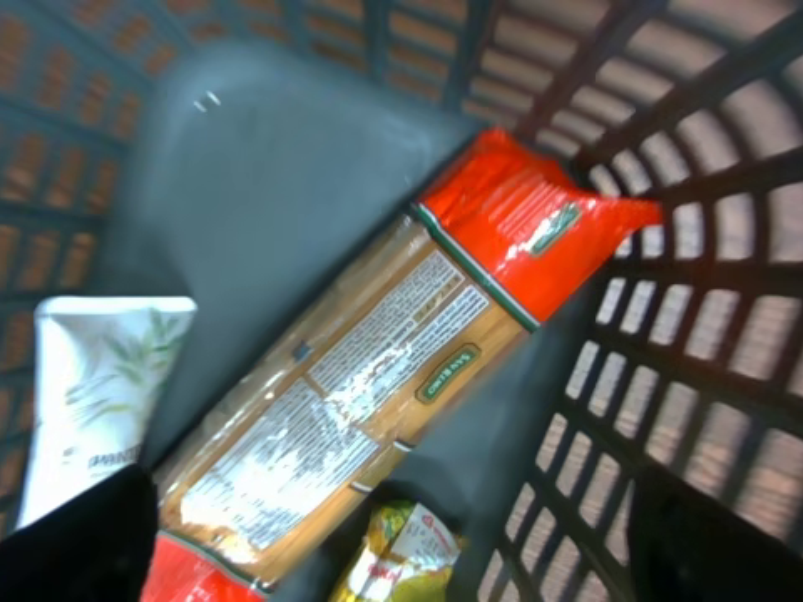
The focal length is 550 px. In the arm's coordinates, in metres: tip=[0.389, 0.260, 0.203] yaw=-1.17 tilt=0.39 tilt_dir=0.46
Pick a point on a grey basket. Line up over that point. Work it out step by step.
Grey basket: pixel (101, 147)
Where the gripper would land: (388, 362)
Gap right in the picture ≈ -0.127 m
Gap up in the picture ≈ 0.091 m
Picture right, in the arm's axes = (cos(yaw), sin(yaw)) = (cos(-1.17), sin(-1.17)) = (0.390, -0.921)
Picture up, in the arm's axes = (-sin(yaw), cos(yaw)) = (0.921, 0.390)
Move = gap right × picture right + gap up × picture up = -0.127 × (0.390, -0.921) + 0.091 × (0.921, 0.390) = (0.034, 0.152) m
Goal = tip + move = (0.389, 0.260) + (0.034, 0.152) = (0.423, 0.412) m
Distance to move = √(0.034² + 0.152²) = 0.156 m
Lined up before moving (within 0.02 m)? 0.156 ≥ 0.02, so no
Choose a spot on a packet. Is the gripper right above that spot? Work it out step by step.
Packet: pixel (472, 268)
Where the gripper would land: (388, 362)
Gap right in the picture ≈ 0.033 m
Gap up in the picture ≈ 0.039 m
Picture right, in the arm's axes = (cos(yaw), sin(yaw)) = (cos(-1.17), sin(-1.17)) = (0.390, -0.921)
Picture up, in the arm's axes = (-sin(yaw), cos(yaw)) = (0.921, 0.390)
Move = gap right × picture right + gap up × picture up = 0.033 × (0.390, -0.921) + 0.039 × (0.921, 0.390) = (0.049, -0.015) m
Goal = tip + move = (0.389, 0.260) + (0.049, -0.015) = (0.438, 0.245) m
Distance to move = √(0.049² + (-0.015)²) = 0.051 m
Lined up (within 0.02 m)? 0.051 ≥ 0.02, so no
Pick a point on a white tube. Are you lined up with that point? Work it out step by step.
White tube: pixel (107, 336)
Where the gripper would land: (388, 362)
Gap right in the picture ≈ -0.119 m
Gap up in the picture ≈ 0.009 m
Picture right, in the arm's axes = (cos(yaw), sin(yaw)) = (cos(-1.17), sin(-1.17)) = (0.390, -0.921)
Picture up, in the arm's axes = (-sin(yaw), cos(yaw)) = (0.921, 0.390)
Move = gap right × picture right + gap up × picture up = -0.119 × (0.390, -0.921) + 0.009 × (0.921, 0.390) = (-0.038, 0.113) m
Goal = tip + move = (0.389, 0.260) + (-0.038, 0.113) = (0.351, 0.373) m
Distance to move = √((-0.038)² + 0.113²) = 0.119 m
Lined up (within 0.02 m)? 0.119 ≥ 0.02, so no
